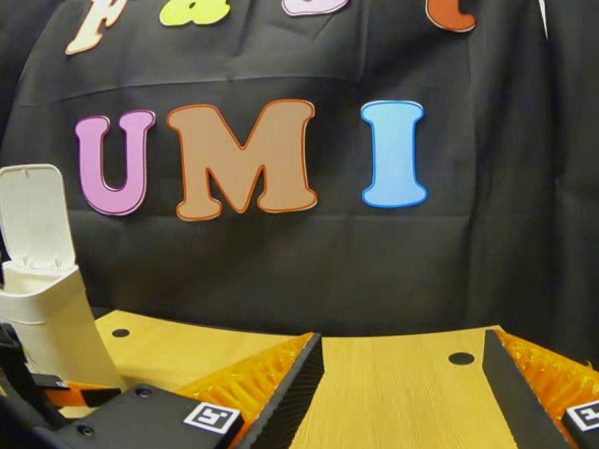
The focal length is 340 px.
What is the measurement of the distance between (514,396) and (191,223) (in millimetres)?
839

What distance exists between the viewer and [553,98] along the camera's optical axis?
0.698 meters

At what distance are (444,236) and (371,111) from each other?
396mm

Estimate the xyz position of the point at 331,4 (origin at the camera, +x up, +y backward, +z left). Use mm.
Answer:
(694, -752, -37)

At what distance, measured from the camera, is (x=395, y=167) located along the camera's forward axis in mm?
769

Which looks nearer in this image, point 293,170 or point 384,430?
point 384,430

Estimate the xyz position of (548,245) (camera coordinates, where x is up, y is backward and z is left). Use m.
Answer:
(-0.071, -0.730, -0.672)

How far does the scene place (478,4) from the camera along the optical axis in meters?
0.695

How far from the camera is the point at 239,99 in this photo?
2.608 ft

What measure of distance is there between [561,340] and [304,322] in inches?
29.35

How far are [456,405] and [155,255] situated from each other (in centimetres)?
81.4

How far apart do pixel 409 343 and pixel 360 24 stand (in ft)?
3.048

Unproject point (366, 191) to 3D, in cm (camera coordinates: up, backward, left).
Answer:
(9.1, -78.5, -16.0)

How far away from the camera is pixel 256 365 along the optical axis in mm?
128

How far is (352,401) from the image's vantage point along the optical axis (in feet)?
1.650

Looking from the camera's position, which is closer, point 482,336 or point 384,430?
point 384,430

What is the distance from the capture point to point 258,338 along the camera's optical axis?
2.602 feet

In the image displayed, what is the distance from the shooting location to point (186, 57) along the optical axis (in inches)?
32.01

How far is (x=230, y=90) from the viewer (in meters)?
0.798

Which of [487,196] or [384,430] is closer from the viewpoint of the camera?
[384,430]

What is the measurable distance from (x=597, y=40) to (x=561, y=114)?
304 mm
